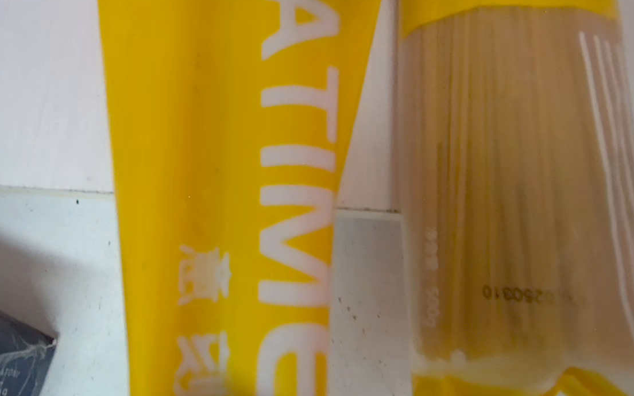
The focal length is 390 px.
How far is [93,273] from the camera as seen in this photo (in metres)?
0.24

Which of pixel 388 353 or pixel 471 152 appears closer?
pixel 471 152

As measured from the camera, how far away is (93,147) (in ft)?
0.61

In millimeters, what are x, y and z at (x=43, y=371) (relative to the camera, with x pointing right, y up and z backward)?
(-169, -103, -216)

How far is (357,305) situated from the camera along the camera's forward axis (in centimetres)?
23.7

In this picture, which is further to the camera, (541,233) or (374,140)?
(374,140)

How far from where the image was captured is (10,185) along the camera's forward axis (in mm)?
183

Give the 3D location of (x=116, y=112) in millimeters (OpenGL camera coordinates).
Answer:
(-41, 16, -71)

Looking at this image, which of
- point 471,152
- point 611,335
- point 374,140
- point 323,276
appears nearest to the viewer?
point 323,276

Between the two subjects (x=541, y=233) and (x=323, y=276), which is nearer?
(x=323, y=276)

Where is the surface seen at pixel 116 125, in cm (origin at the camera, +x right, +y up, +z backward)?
(-4.0, 1.4, -7.0)

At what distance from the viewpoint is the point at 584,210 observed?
0.15 m

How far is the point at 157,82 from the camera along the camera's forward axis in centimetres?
7.0

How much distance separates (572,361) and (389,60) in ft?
0.42

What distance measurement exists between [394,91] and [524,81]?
5.1 centimetres

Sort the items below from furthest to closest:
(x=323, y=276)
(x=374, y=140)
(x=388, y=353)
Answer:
(x=388, y=353)
(x=374, y=140)
(x=323, y=276)

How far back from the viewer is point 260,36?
0.07m

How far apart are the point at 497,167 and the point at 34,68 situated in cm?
24.6

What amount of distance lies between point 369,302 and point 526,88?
0.13 meters

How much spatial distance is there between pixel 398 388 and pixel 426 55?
0.16m

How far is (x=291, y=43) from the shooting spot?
0.07m

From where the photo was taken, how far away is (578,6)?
170 mm
